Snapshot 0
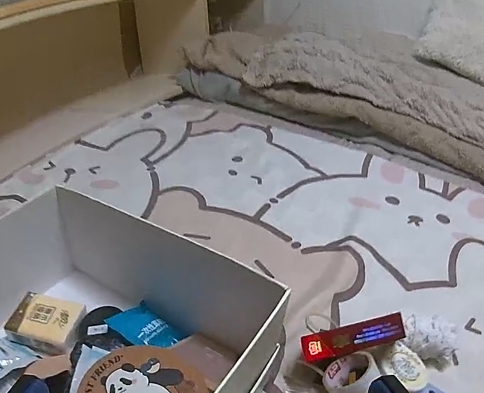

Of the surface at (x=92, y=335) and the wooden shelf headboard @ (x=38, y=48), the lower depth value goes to the surface at (x=92, y=335).
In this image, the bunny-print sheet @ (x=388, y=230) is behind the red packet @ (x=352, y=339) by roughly 21.9 cm.
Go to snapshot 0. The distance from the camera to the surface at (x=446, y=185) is 60.8 cm.
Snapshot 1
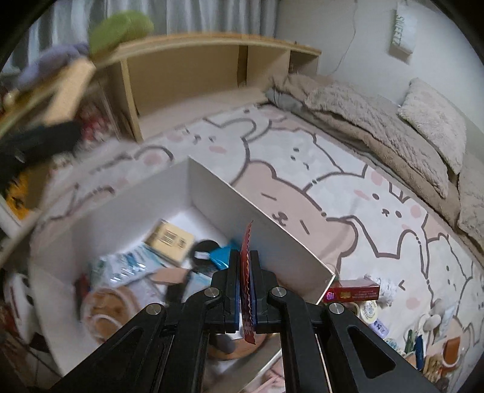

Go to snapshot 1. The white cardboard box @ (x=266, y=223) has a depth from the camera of 22.5 cm.
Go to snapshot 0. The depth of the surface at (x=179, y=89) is 92.9 cm.
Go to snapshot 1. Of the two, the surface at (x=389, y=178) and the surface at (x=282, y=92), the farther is the surface at (x=282, y=92).
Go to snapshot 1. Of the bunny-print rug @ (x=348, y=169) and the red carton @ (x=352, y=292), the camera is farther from the bunny-print rug.
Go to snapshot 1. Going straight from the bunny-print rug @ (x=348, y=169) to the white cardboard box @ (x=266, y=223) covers 41.3 cm.
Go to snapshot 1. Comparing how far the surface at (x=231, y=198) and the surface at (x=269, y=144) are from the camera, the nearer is the surface at (x=231, y=198).
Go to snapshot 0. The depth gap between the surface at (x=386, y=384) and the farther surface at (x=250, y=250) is 37.6 cm.
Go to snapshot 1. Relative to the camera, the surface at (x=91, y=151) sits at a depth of 40.0 cm.
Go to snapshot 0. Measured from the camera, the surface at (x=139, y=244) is 32.3 cm away.
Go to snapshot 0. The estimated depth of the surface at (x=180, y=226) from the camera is 50.6 cm.
